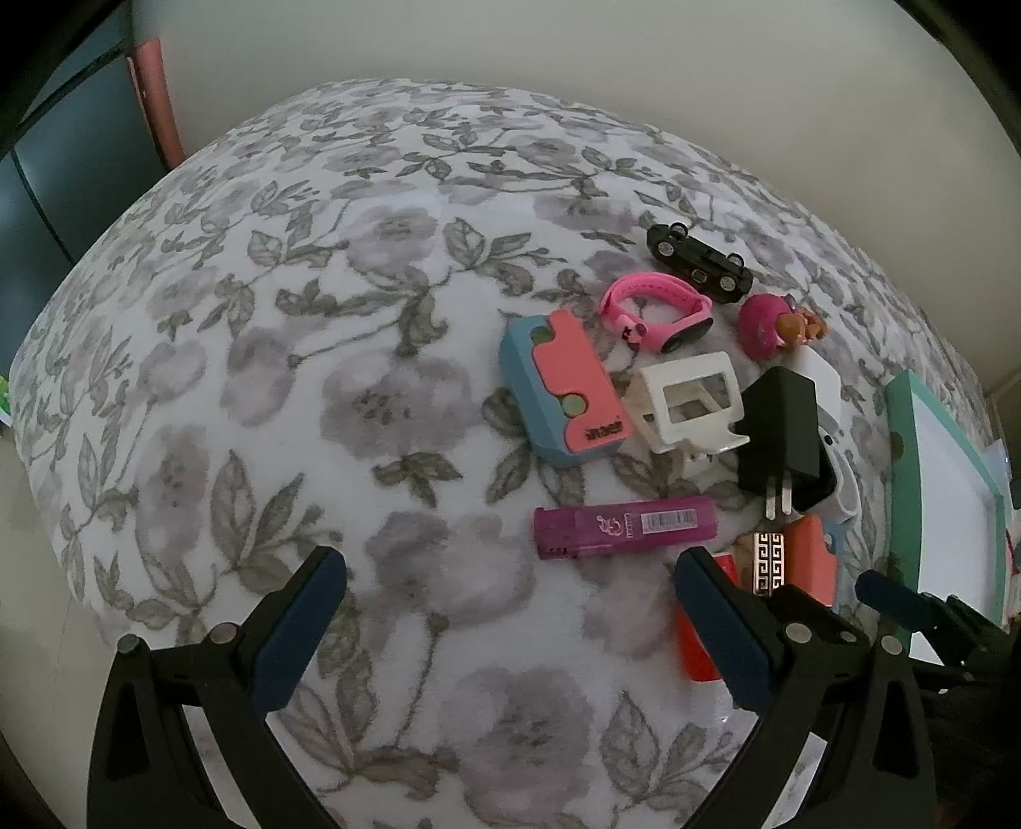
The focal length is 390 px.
> What does the purple lighter measure across?
Roughly 20 millimeters.
> how far the pink watch near (658, 313) from the purple lighter near (626, 527)
About 132 millimeters apart.
> What's the z-distance of the pink watch from the camera?
I'd say 211 millimeters.
> what is distance of the black plug to the camera
Roughly 143 millimeters from the viewpoint.
